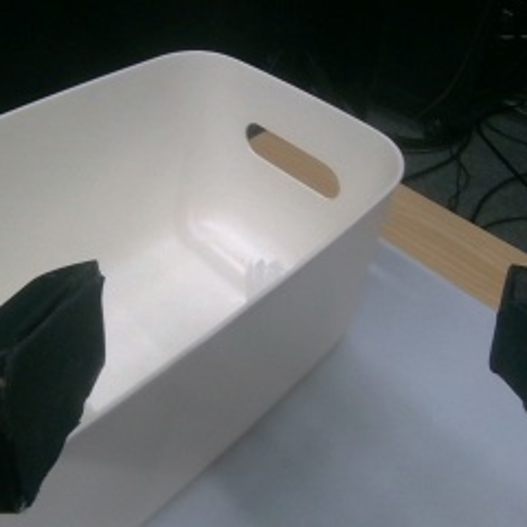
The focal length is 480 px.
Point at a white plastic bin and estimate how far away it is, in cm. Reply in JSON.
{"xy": [115, 174], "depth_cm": 33.1}
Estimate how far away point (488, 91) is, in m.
1.58
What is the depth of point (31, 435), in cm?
6.7
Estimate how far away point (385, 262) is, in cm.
38.7
